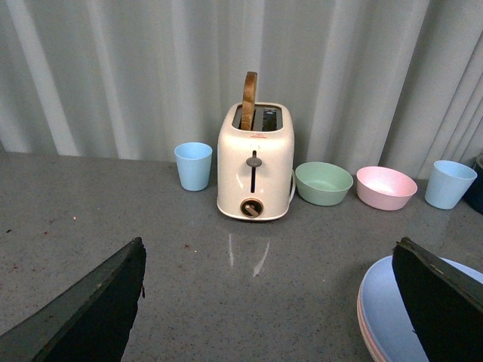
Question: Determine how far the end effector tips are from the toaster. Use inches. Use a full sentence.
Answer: The toaster is located 15.0 inches from the end effector's fingertips.

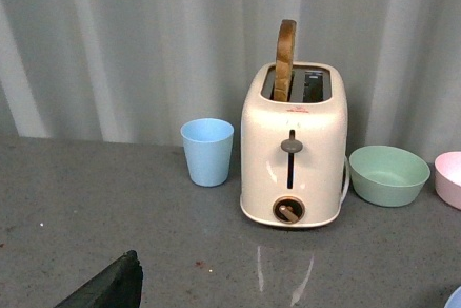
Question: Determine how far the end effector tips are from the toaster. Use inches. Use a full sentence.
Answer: The toaster is located 14.7 inches from the end effector's fingertips.

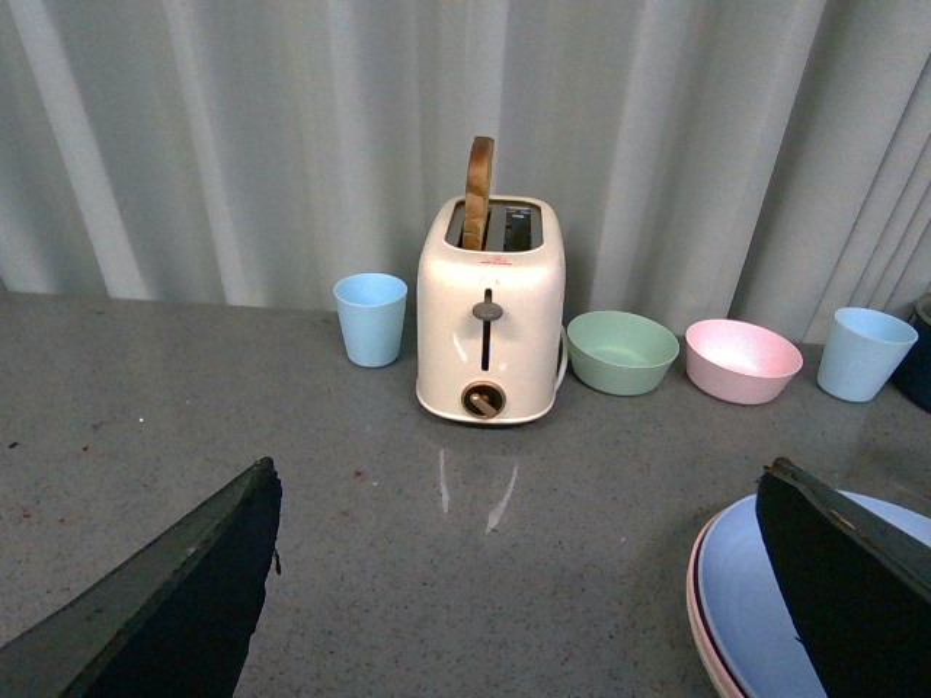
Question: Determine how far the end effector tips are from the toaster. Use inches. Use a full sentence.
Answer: The toaster is located 15.8 inches from the end effector's fingertips.

